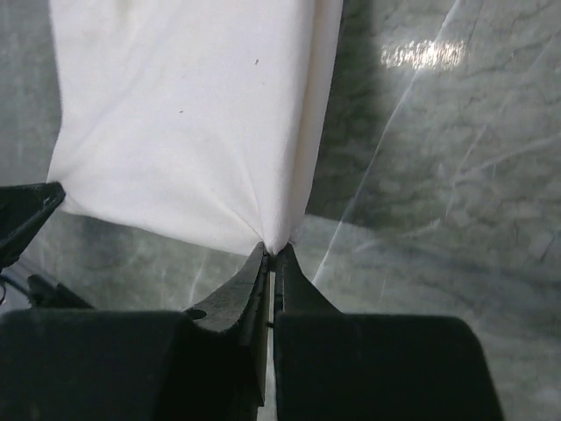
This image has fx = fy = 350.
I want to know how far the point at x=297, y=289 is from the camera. Depth: 9 cm.
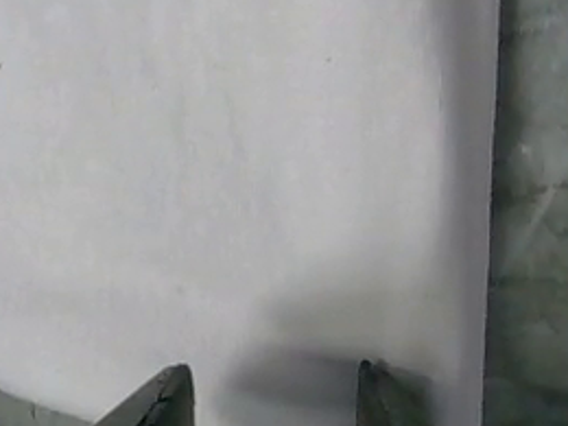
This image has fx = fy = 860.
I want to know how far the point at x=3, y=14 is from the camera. Depth: 18 cm.
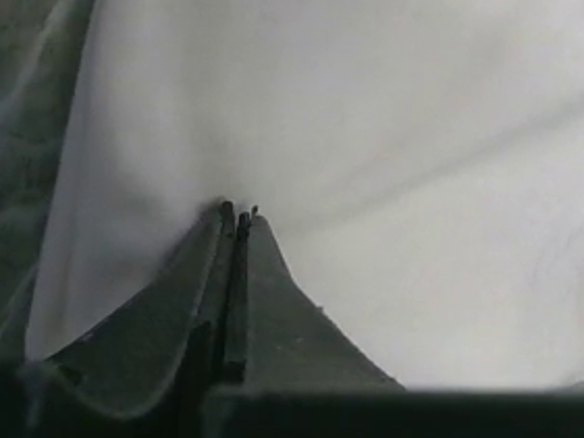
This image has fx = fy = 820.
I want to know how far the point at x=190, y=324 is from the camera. Depth: 9 cm.
